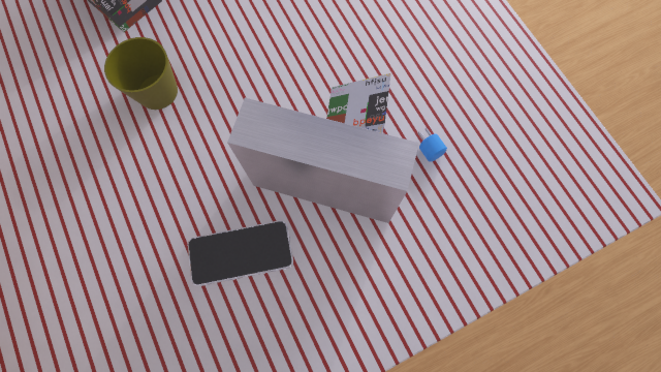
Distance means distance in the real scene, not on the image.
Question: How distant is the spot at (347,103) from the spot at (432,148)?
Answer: About 5.8 inches.

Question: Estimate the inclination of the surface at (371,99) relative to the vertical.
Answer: About 55°.

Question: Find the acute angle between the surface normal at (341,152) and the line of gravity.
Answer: About 0°.

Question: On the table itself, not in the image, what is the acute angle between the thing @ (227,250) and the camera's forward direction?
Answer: About 80°.

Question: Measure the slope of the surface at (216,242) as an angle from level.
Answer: About 0°.

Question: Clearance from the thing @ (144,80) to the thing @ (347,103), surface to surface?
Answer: About 9.5 inches.

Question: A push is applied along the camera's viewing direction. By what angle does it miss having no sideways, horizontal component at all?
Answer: About 17°.

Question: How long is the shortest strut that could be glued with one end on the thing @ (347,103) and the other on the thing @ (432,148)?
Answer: About 2.1 inches.

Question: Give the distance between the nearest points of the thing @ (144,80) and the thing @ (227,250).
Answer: About 8.5 inches.

